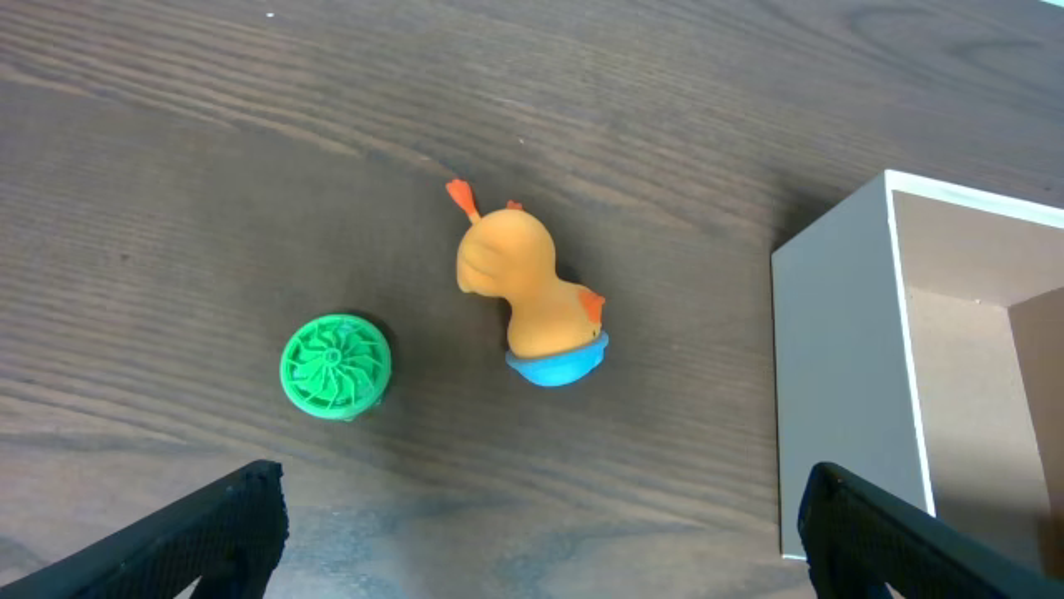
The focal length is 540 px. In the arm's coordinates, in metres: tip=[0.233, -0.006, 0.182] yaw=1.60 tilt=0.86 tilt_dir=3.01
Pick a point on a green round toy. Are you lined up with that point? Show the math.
Green round toy: at (338, 355)
Going straight down, the gripper lands at: (459, 508)
Offset right in the image ≈ -0.064 m
Offset up in the image ≈ 0.068 m
Image right, in the arm's axes = (cos(yaw), sin(yaw)) = (cos(1.60), sin(1.60)) = (-0.029, 1.000)
Image up, in the arm's axes = (-sin(yaw), cos(yaw)) = (-1.000, -0.029)
Move = offset right · image right + offset up · image up = -0.064 · (-0.029, 1.000) + 0.068 · (-1.000, -0.029) = (-0.066, -0.066) m
Goal = tip + move = (0.233, -0.006) + (-0.066, -0.066) = (0.167, -0.072) m
Distance to move = √((-0.066)² + (-0.066)²) = 0.093 m
Lined up (within 0.02 m)? 0.093 ≥ 0.02, so no
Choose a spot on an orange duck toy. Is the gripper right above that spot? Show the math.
Orange duck toy: at (556, 335)
Going straight down, the gripper lands at: (459, 508)
Offset right in the image ≈ 0.039 m
Offset up in the image ≈ 0.080 m
Image right, in the arm's axes = (cos(yaw), sin(yaw)) = (cos(1.60), sin(1.60)) = (-0.029, 1.000)
Image up, in the arm's axes = (-sin(yaw), cos(yaw)) = (-1.000, -0.029)
Move = offset right · image right + offset up · image up = 0.039 · (-0.029, 1.000) + 0.080 · (-1.000, -0.029) = (-0.081, 0.037) m
Goal = tip + move = (0.233, -0.006) + (-0.081, 0.037) = (0.152, 0.031) m
Distance to move = √((-0.081)² + 0.037²) = 0.089 m
Lined up (within 0.02 m)? 0.089 ≥ 0.02, so no
